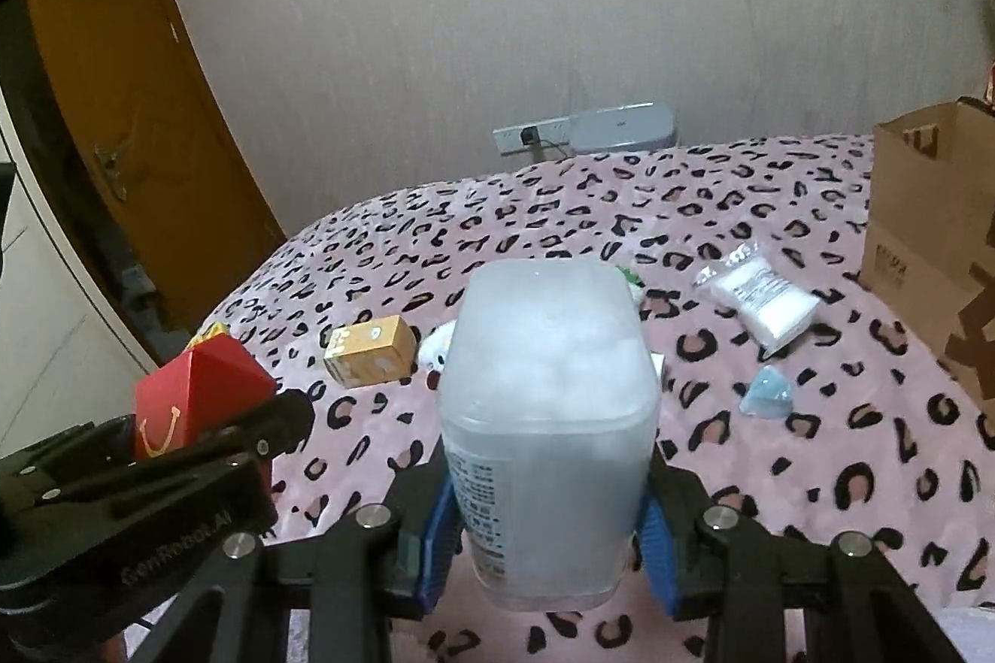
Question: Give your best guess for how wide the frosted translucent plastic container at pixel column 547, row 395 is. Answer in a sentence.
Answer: I'd say 3.7 cm.

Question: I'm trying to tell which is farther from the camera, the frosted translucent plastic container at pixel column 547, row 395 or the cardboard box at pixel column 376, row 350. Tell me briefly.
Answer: Looks like the cardboard box.

